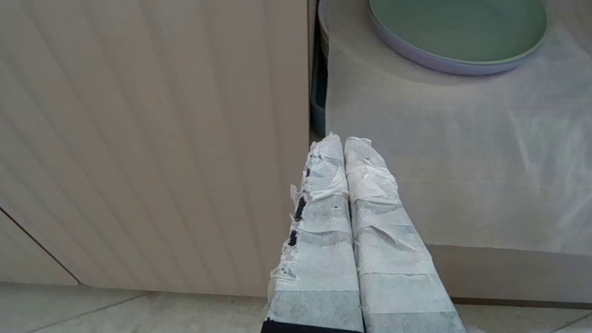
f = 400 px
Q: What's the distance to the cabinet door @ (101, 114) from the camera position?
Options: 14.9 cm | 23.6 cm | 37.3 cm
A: 37.3 cm
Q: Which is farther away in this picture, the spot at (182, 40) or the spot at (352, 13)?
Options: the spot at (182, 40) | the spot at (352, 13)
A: the spot at (352, 13)
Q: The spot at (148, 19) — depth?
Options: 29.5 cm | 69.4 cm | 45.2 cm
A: 29.5 cm
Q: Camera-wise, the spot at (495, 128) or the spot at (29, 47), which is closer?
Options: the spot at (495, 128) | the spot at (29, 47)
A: the spot at (29, 47)
